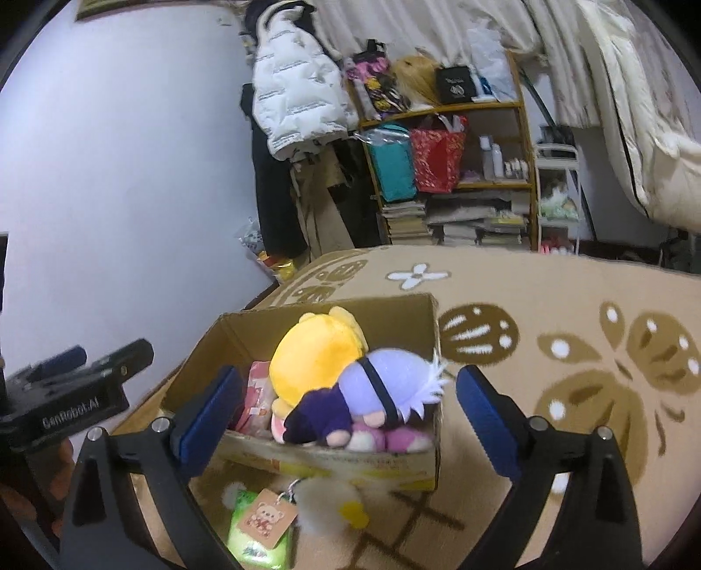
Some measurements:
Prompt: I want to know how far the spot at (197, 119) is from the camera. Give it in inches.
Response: approximately 36.1 inches

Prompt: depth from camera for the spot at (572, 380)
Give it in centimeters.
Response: approximately 20.3 centimeters

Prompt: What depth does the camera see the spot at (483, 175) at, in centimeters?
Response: approximately 96.9 centimeters

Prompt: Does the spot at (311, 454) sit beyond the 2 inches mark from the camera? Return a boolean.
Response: true

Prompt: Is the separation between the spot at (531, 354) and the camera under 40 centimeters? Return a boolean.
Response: true

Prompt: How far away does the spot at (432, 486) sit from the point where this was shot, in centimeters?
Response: approximately 16.7 centimeters

